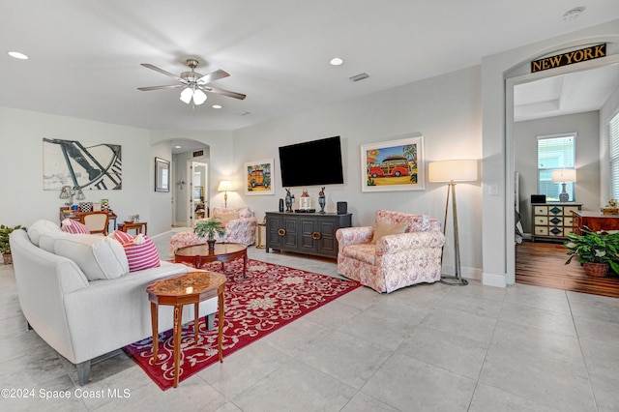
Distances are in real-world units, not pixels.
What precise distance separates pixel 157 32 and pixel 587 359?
4387mm

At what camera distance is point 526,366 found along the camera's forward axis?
5.92 ft

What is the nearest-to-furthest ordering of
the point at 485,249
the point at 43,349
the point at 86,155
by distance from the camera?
the point at 43,349
the point at 485,249
the point at 86,155

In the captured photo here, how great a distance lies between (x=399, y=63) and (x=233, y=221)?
13.4 feet

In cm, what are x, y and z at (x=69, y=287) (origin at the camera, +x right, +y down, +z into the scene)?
(-137, 47, 162)

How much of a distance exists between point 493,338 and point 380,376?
106 centimetres

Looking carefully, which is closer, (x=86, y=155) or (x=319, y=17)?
(x=319, y=17)

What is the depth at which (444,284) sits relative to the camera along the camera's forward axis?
350 centimetres

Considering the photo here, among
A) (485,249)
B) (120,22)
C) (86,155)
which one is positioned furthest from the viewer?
(86,155)

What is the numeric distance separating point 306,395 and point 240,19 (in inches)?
120

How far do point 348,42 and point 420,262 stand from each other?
2633mm

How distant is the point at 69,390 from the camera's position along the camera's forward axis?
162 cm

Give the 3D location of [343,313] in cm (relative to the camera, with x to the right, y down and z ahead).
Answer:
(32, 100, 265)

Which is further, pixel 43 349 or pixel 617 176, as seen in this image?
pixel 617 176

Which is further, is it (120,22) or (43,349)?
(120,22)

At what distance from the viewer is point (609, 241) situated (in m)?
3.62

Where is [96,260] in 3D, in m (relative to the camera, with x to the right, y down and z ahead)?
(-1.33, 0.34, 1.77)

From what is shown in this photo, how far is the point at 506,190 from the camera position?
3.41 meters

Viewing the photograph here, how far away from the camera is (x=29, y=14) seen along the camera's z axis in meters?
2.49

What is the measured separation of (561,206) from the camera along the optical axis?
238 inches

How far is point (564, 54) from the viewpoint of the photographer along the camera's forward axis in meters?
3.11

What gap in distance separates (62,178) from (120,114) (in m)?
1.71

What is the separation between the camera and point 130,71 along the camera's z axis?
3.61m
